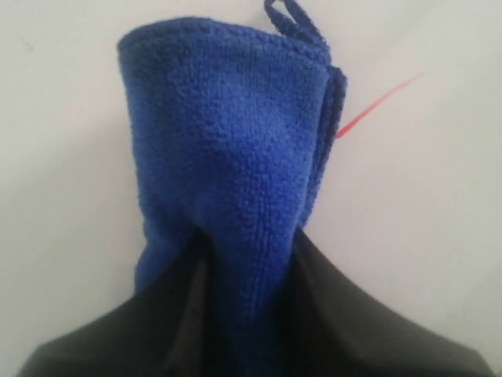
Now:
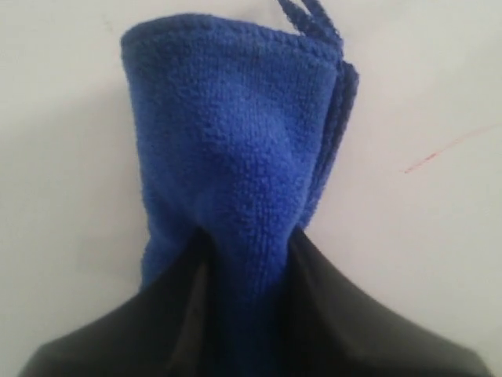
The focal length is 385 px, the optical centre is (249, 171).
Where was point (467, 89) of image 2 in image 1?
[400, 48]
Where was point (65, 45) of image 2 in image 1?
[10, 69]
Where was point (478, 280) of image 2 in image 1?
[450, 241]
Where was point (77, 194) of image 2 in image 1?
[31, 204]
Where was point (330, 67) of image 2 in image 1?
moved
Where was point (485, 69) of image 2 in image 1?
[416, 25]
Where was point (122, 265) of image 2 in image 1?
[80, 268]
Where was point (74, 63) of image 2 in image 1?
[19, 84]
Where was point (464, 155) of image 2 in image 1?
[409, 113]
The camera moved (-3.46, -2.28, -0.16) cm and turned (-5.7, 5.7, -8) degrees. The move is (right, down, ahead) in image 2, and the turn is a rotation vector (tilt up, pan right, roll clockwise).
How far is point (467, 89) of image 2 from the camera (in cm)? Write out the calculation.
In image 1: (400, 48)
Lens distortion: small
Corrected for the turn = (400, 48) rotated by (5.7, -5.7, 8) degrees = (380, 30)
Shift in x = 380 - 467 = -87 px
Pixels from centre = 380 - 249 = 131 px
Depth = (focal length * move right - pixels from centre * move ahead) / shift = (385 * (-3.46) - 131 * (-0.16)) / (-87) = (-1332.1 - (-20.96)) / (-87) = -1311.14 / (-87) = 15.1 cm
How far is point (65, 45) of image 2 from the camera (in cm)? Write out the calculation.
In image 1: (10, 69)
Lens distortion: small
Corrected for the turn = (10, 69) rotated by (5.7, -5.7, 8) degrees = (-36, -21)
Shift in x = -36 - 65 = -101 px
Pixels from centre = -36 - 249 = -285 px
Depth = (focal length * move right - pixels from centre * move ahead) / shift = (385 * (-3.46) - (-285) * (-0.16)) / (-101) = (-1332.1 - 45.6) / (-101) = -1377.7 / (-101) = 13.6 cm
